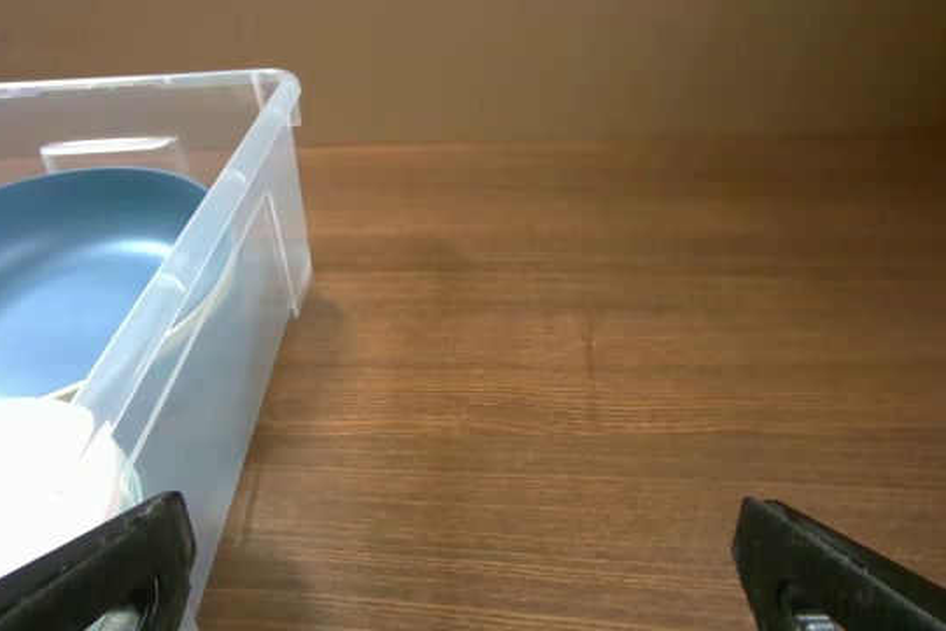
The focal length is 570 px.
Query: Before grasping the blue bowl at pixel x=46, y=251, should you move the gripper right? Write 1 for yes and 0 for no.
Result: 0
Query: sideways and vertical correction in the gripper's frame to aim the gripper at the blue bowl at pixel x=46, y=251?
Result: left 28.3 centimeters, down 4.4 centimeters
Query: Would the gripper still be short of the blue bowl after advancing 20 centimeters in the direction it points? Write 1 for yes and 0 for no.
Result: 1
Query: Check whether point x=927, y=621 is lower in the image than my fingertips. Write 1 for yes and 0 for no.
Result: 1
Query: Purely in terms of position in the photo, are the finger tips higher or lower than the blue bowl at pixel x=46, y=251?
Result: lower
